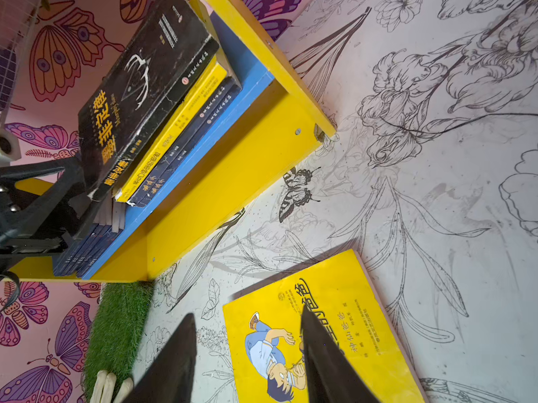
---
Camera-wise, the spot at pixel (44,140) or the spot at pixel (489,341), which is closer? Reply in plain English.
That's the spot at pixel (489,341).
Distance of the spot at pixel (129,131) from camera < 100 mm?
no
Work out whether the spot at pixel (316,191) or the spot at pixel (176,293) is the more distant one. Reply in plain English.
The spot at pixel (176,293) is further away.
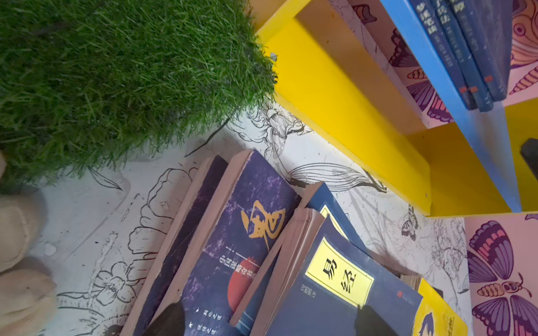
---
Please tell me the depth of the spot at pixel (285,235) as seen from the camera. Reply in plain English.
Roughly 199 mm.
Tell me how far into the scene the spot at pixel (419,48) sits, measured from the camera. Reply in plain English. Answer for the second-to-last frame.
The depth is 283 mm.
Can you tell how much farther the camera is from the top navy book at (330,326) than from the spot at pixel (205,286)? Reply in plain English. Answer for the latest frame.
Approximately 45 mm.
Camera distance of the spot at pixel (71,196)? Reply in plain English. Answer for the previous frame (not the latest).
Looks like 257 mm.
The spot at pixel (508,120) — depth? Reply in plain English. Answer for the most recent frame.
469 mm from the camera.
